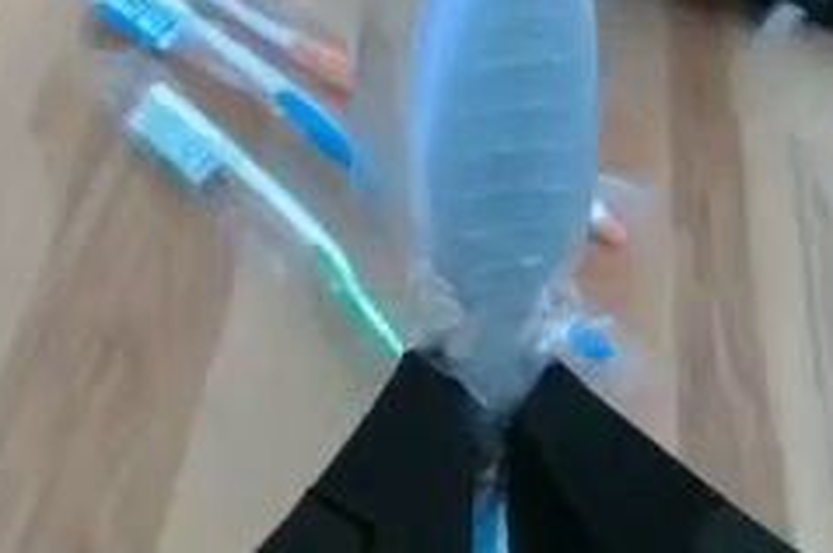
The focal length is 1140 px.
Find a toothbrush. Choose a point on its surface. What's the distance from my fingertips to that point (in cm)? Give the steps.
Where the fingertips would meet: at (484, 399), depth ≈ 10.9 cm
Toothbrush: at (169, 120), depth ≈ 32.0 cm
Forward = object depth − fingertip depth = 32.0 − 10.9 = 21.1 cm
Right of the fingertips ≈ -6.8 cm
Down from the fingertips ≈ -4.2 cm
Distance = √(forward² + right² + down²) = √(21.1² + (-6.8)² + (-4.2)²) = 22.6 cm
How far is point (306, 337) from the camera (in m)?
0.297
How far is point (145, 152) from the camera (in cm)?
31.7
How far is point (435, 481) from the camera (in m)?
0.076
